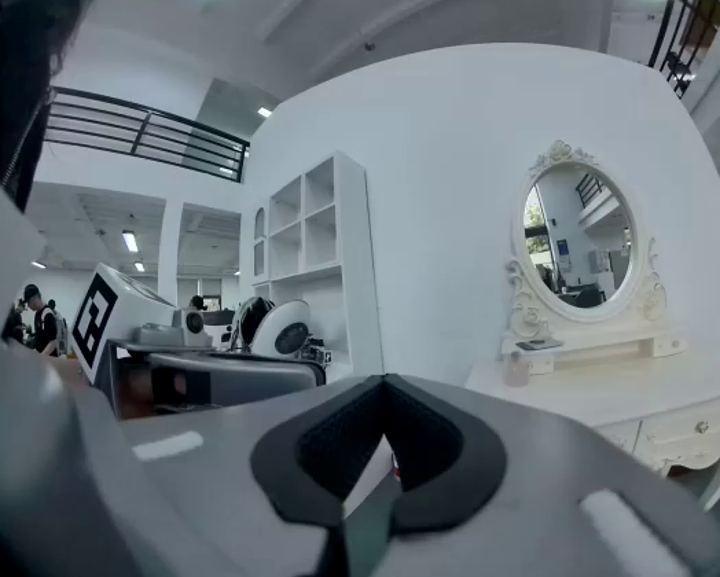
In camera coordinates, the point at (276, 279) has a depth of 1.302 m.
The camera sees the point at (279, 300) at a depth of 1.386 m.
Measured from the camera, the farther of the point at (209, 217) and the point at (366, 133) is the point at (209, 217).
The point at (502, 381) lies at roughly 0.572 m from the camera.
From the camera's viewpoint, the closer of the point at (429, 298) and the point at (316, 184) is the point at (429, 298).
The point at (279, 300) and the point at (316, 184) are 0.791 m apart.
